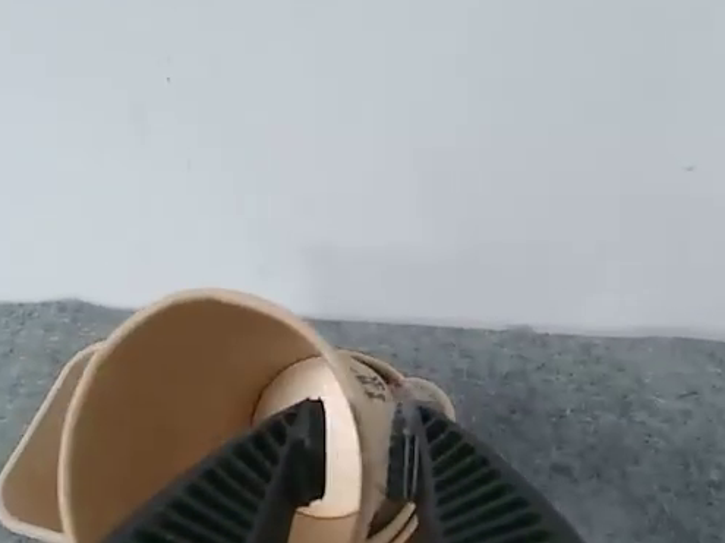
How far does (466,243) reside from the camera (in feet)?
1.235

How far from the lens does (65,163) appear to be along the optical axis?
15.01 inches

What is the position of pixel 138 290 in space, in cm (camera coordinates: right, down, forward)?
(-15.5, 1.3, 46.1)

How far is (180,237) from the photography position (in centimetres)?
41.3

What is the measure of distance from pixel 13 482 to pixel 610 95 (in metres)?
0.282

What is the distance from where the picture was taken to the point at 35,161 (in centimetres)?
38.4

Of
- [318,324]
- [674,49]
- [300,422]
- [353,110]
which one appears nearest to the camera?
[300,422]

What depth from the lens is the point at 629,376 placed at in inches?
15.47

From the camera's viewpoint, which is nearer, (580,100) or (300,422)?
(300,422)

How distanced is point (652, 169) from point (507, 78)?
3.42 inches

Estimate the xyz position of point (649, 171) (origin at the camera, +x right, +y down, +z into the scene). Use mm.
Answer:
(140, -49, 323)

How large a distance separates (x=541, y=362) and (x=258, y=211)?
0.195m

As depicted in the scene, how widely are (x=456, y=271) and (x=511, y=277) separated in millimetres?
33

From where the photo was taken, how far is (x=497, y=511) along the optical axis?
9.4 centimetres

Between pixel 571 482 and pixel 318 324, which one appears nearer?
pixel 571 482

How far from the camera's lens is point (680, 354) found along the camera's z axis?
1.305ft

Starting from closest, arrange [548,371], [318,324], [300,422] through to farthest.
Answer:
[300,422], [548,371], [318,324]

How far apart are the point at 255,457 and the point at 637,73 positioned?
254mm

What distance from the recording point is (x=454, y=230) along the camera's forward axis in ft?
1.219

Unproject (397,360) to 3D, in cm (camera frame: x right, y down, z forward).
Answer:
(2.2, 5.7, 41.7)

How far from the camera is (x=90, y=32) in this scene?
12.56 inches

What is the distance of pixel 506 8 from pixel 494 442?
0.754 ft

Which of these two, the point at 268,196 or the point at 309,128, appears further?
the point at 268,196
